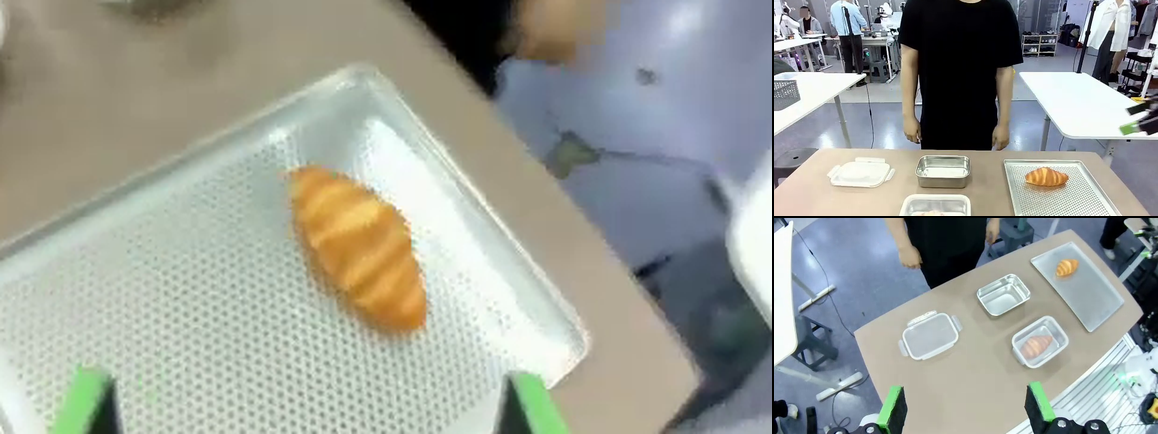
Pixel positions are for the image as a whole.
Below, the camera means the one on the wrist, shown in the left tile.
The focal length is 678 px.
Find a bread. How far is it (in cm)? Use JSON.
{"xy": [357, 246], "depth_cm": 46.7}
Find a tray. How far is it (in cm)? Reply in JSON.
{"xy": [196, 369], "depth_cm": 45.6}
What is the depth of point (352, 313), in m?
0.492
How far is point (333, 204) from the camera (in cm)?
48.3
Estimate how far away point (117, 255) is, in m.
0.485
